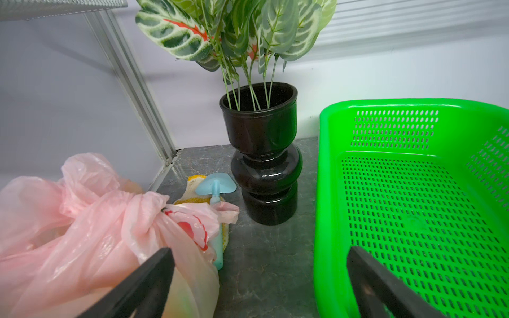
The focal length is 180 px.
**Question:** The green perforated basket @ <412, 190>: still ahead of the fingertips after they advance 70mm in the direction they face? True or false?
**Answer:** true

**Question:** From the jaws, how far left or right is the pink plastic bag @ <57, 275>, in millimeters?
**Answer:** 133mm left, approximately.

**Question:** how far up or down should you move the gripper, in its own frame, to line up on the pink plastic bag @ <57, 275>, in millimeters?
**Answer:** It's 31mm down.

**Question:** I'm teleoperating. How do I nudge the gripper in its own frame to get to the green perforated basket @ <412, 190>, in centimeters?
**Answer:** You'd move 25.2cm right, 8.8cm down and 17.2cm forward.

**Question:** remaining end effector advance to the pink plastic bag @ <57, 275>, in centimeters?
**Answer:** It's 1.0cm.

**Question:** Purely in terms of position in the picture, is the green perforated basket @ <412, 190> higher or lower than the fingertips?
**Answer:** The green perforated basket @ <412, 190> is higher in the picture.

